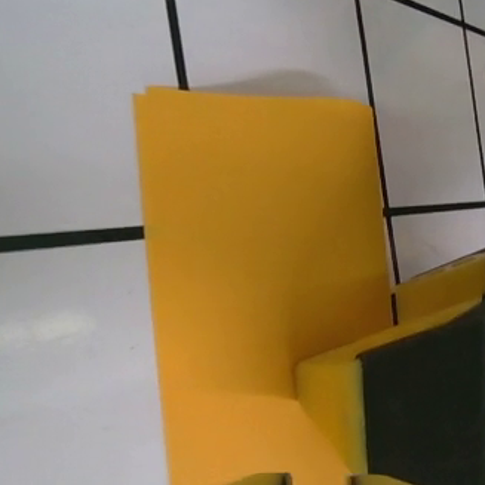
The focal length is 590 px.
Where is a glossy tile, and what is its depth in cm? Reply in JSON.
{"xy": [418, 54], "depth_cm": 28.6}
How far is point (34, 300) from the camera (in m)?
0.142
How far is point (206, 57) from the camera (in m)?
0.187
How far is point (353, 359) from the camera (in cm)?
15.3
